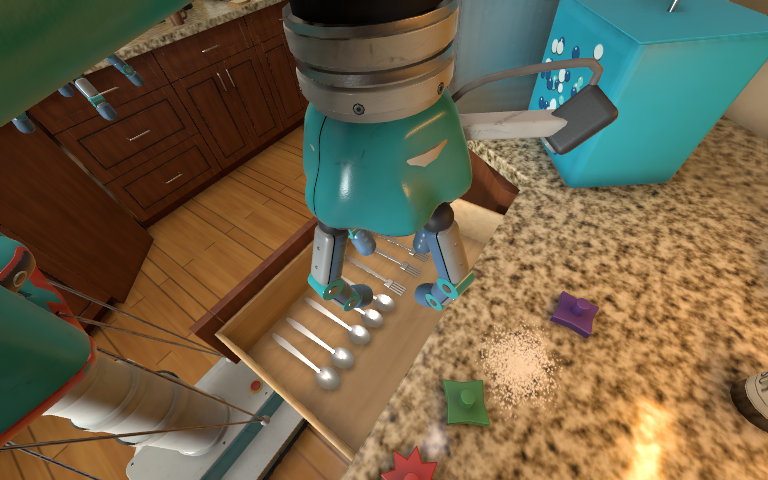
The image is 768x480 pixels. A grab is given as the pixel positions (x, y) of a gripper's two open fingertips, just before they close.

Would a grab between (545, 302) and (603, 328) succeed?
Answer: Yes

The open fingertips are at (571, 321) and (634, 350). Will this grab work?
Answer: No

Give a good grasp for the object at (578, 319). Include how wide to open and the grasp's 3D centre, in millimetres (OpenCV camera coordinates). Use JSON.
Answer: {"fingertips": [[549, 302], [600, 325]], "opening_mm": 68, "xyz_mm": [275, 107, 440]}

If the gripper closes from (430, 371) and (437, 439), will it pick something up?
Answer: No

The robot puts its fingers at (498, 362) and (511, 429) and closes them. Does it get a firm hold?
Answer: No

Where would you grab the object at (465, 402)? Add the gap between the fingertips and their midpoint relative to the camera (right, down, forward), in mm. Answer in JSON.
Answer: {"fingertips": [[437, 402], [492, 403]], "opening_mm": 68, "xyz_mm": [101, 203, 379]}

